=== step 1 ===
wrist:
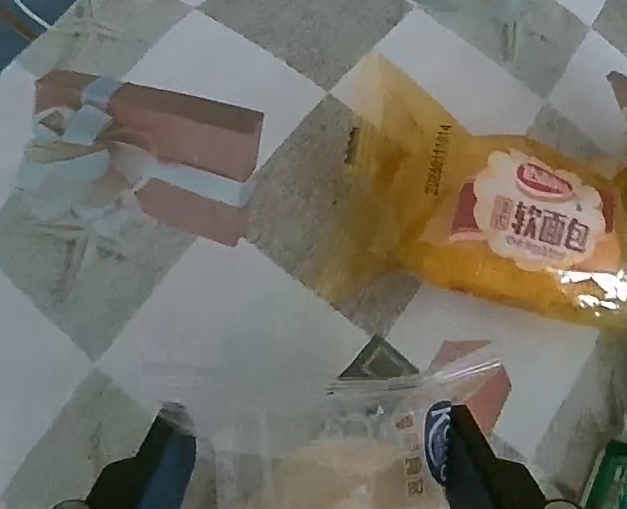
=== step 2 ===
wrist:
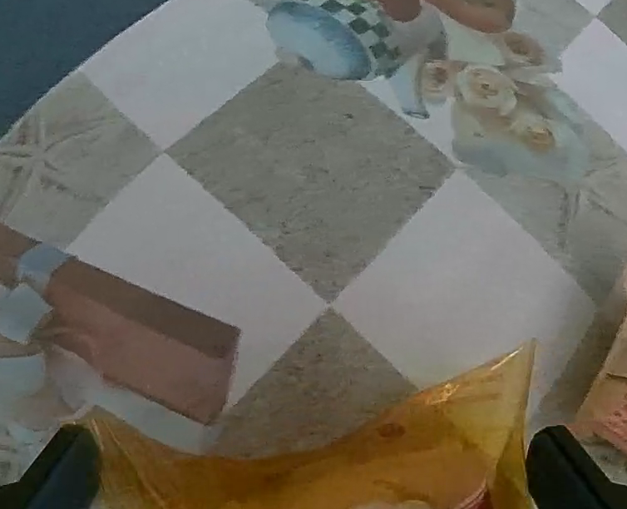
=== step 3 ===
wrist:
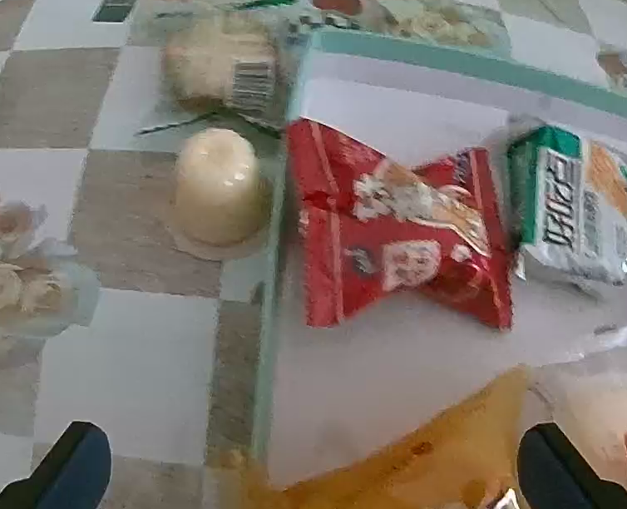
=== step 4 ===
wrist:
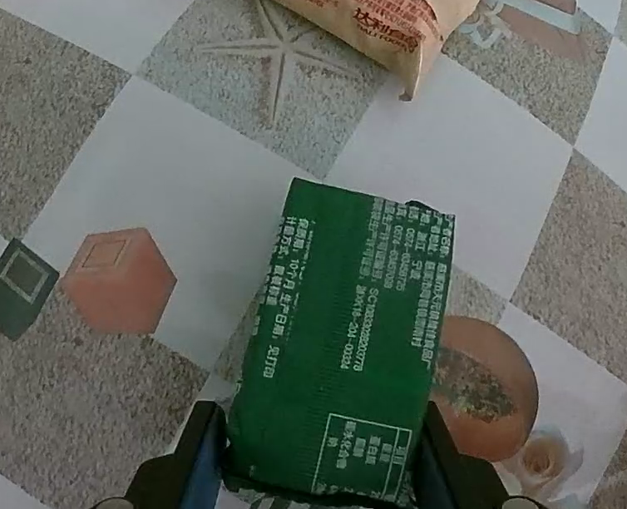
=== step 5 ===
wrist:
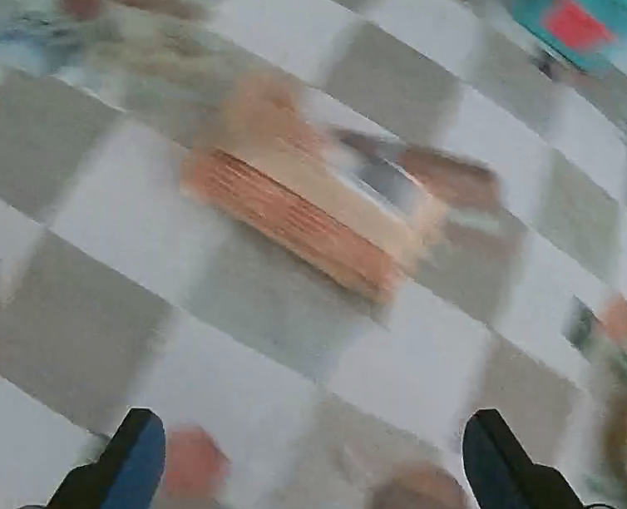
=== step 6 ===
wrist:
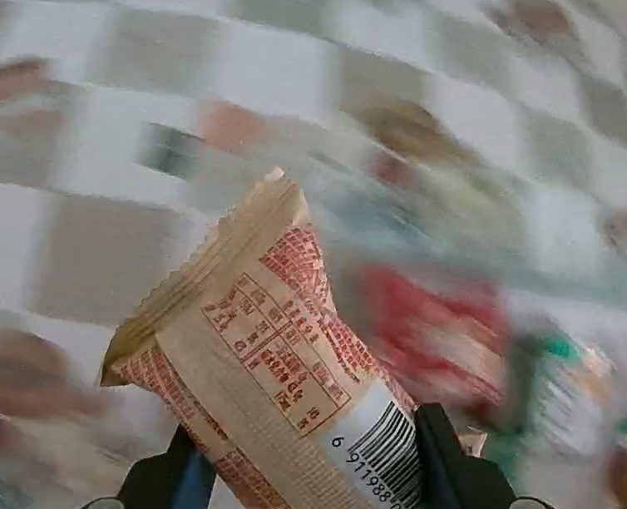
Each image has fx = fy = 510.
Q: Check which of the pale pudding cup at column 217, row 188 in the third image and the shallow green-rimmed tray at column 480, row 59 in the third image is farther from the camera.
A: My answer is the shallow green-rimmed tray.
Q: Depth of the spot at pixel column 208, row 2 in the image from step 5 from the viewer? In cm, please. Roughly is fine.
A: 25cm from the camera.
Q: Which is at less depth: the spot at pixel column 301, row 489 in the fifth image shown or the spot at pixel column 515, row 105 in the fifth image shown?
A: It's the spot at pixel column 301, row 489 in the fifth image shown.
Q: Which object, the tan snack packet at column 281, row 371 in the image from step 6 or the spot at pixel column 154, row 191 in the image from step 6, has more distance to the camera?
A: It would be the spot at pixel column 154, row 191 in the image from step 6.
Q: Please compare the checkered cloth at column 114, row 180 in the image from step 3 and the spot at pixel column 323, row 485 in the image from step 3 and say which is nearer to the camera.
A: Pretty sure it's the spot at pixel column 323, row 485 in the image from step 3.
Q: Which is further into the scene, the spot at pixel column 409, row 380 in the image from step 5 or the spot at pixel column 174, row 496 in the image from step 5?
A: the spot at pixel column 409, row 380 in the image from step 5
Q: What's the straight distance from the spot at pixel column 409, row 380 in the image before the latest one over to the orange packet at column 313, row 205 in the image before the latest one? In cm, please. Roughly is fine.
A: Estimated: 9cm.
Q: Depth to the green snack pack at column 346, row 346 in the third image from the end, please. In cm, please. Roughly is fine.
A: Depth: 11cm.
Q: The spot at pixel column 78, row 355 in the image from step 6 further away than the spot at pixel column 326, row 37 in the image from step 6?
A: No.
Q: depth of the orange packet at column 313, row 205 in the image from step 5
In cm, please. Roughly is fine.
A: 20cm or so.
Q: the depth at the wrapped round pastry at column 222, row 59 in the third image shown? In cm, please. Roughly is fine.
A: Its depth is about 21cm.
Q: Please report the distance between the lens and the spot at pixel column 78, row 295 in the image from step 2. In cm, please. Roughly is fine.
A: It's roughly 14cm from the lens.
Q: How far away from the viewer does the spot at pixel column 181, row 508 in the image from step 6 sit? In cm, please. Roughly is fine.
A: 8cm.
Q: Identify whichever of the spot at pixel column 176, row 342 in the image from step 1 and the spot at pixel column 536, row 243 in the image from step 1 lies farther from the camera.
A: The spot at pixel column 176, row 342 in the image from step 1 is further.
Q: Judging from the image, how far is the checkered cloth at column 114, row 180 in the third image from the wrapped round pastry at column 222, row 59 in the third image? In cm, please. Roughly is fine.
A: The distance is about 7cm.
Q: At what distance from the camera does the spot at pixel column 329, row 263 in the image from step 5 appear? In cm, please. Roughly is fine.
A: Approximately 21cm.
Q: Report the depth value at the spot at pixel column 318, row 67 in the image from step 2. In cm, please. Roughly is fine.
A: It's 17cm away.
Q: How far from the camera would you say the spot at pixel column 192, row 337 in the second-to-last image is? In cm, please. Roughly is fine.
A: Roughly 20cm.
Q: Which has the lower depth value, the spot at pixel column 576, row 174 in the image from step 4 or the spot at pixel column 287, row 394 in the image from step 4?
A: The spot at pixel column 287, row 394 in the image from step 4 is the nearer one.
